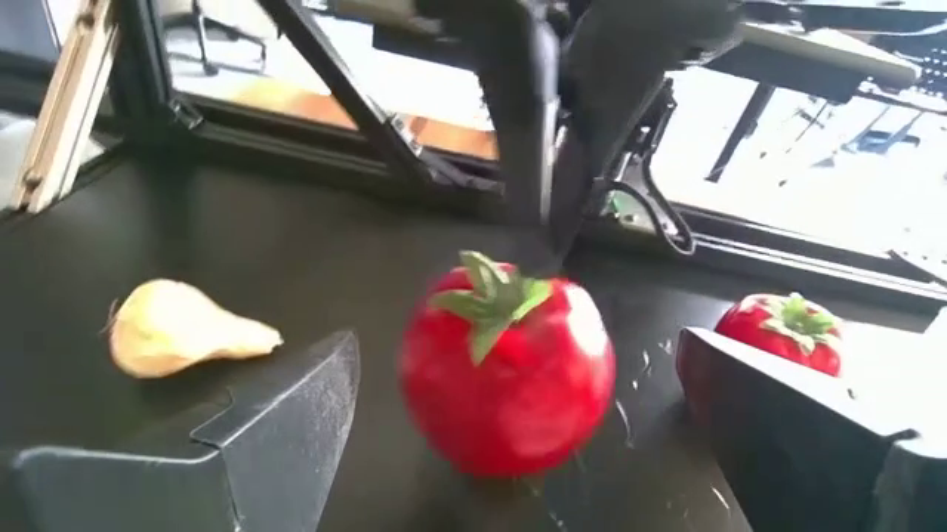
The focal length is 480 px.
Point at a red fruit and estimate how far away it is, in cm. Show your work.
Pixel: (508, 355)
Endpoints: (475, 475), (534, 280)
Size in pixels = sqrt((534 - 475)^2 + (475 - 280)^2) = 204 px
True size: about 6.3 cm
Distance = focal length * true size / size in pixels = 480 * 6.3 / 204 = 14.8 cm
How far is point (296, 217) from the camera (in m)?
0.356
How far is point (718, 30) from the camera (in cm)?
10.1
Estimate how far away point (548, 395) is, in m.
0.136
